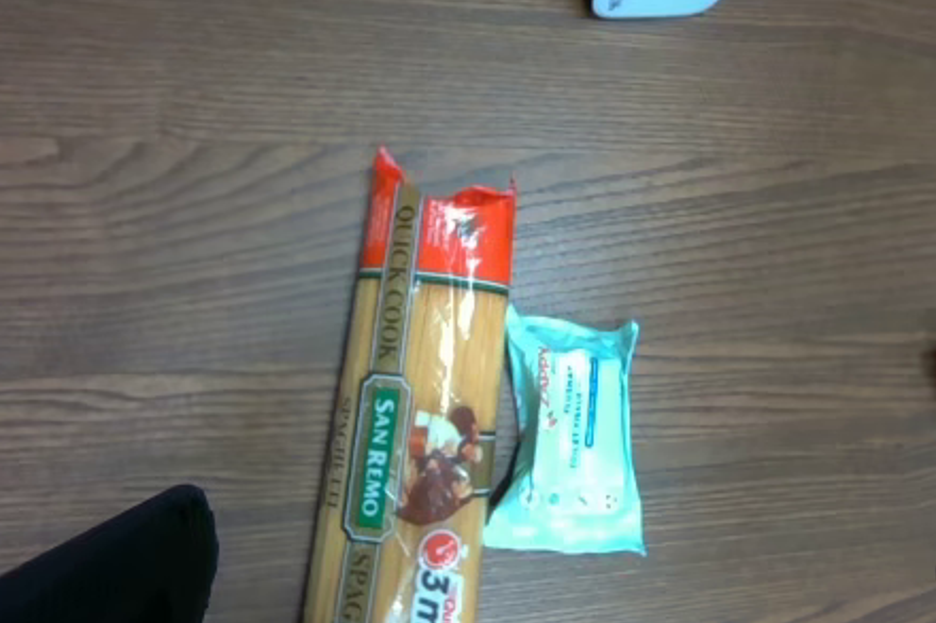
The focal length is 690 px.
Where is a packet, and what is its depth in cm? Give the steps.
Position in the image: (566, 511)
Edge pixels: (564, 550), (581, 326)
Apparent span = sqrt((581 - 564)^2 + (550 - 326)^2) = 225 px
Real span ≈ 12.2 cm
Distance from the camera = focal length * real span / apparent span = 690 * 12.2 / 225 = 37.4 cm
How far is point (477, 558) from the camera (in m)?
0.346
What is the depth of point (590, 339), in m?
0.401
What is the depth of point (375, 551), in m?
0.330
